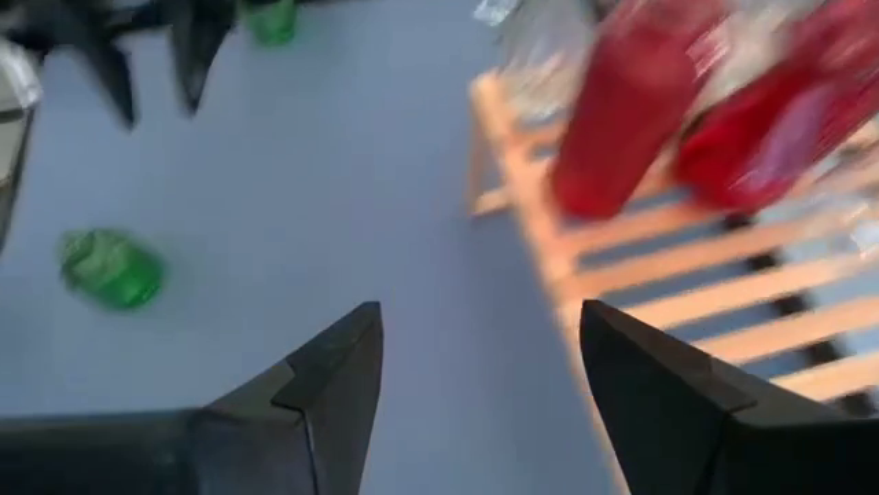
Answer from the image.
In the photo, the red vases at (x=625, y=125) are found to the right of the gripper.
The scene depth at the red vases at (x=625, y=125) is 0.20 m.
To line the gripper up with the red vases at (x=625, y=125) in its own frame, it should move 0.07 m to the right and 0.04 m up.
